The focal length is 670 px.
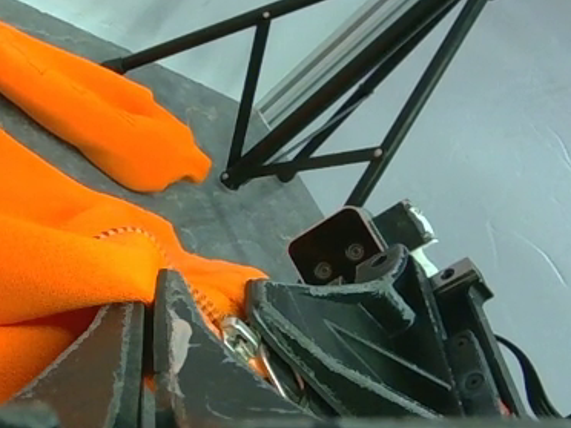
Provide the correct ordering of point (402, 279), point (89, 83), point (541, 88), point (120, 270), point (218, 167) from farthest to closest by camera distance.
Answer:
point (541, 88)
point (218, 167)
point (89, 83)
point (402, 279)
point (120, 270)

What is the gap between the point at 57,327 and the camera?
13.1cm

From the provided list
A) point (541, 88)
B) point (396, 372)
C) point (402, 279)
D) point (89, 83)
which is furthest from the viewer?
point (541, 88)

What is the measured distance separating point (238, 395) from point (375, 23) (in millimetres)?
822

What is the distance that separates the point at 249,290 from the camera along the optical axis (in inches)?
7.06

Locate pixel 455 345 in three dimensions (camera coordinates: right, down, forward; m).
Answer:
(0.055, 0.044, 0.237)

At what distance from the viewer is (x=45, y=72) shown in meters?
0.432

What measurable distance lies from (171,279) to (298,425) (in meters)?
0.103

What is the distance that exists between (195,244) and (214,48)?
0.321 metres

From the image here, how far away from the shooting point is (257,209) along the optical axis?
2.202 feet

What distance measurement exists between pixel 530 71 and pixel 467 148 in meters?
0.101

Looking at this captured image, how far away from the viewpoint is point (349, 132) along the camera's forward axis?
33.90 inches

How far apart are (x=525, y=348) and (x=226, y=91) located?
43.7cm

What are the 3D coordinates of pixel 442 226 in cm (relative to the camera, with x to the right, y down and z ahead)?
(17.0, 1.4, 78.5)

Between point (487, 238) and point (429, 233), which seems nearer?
point (429, 233)

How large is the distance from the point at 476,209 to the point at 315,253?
19.06 inches

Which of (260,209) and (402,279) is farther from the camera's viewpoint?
(260,209)

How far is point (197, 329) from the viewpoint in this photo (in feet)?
0.351

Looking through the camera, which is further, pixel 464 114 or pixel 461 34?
pixel 464 114

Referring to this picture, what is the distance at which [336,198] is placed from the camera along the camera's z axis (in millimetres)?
847

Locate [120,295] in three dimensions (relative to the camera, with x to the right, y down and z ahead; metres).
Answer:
(-0.032, 0.016, 0.126)

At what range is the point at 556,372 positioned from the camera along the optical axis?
0.706 meters

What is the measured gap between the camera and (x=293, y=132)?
23.85 inches
